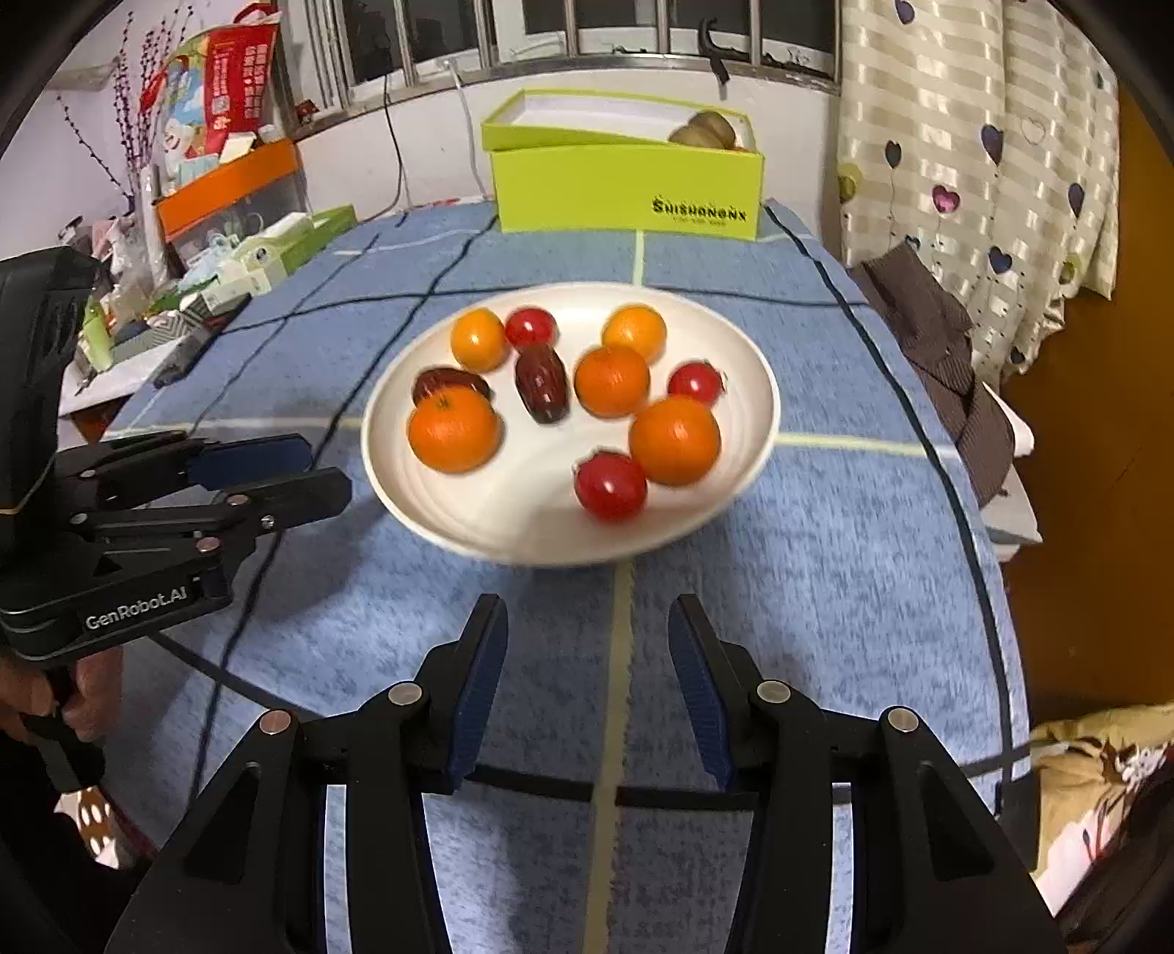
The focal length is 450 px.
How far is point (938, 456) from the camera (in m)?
0.181
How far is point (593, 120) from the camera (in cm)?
39.6
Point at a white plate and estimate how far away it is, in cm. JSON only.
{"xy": [512, 528], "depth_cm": 17.8}
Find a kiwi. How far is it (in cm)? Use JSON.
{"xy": [702, 134], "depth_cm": 32.7}
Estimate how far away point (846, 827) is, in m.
0.098
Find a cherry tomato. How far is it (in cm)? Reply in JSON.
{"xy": [610, 484], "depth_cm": 16.3}
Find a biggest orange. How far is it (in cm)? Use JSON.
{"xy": [454, 430], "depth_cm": 17.8}
